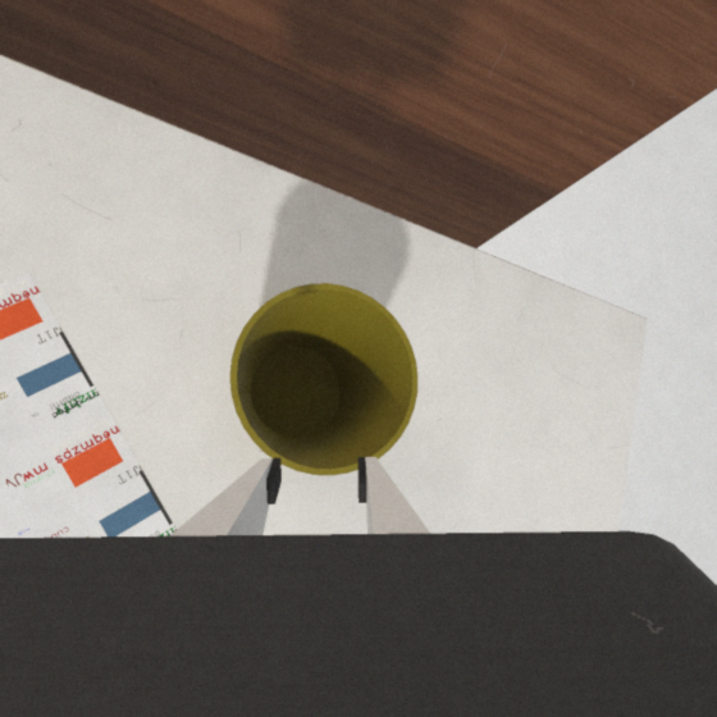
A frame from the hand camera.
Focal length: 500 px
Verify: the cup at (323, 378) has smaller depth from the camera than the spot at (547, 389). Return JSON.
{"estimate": true}
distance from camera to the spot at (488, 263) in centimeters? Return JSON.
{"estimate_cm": 37.1}
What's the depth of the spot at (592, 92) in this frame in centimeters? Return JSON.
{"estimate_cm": 46.7}
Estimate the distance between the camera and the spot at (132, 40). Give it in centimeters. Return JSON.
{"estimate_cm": 55.3}
